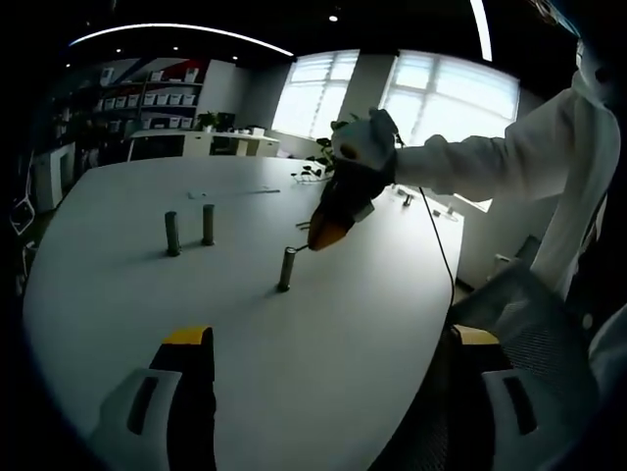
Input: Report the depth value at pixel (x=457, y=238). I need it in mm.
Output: 821 mm.
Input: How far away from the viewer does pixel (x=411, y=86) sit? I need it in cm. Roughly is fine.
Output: 209 cm.
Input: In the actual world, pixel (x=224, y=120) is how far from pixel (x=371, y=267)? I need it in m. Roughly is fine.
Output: 4.00 m.
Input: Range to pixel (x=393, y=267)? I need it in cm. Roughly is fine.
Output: 42 cm.
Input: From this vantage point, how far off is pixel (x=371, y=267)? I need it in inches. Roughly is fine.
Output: 16 in.
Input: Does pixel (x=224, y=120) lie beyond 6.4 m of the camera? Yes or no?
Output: No.
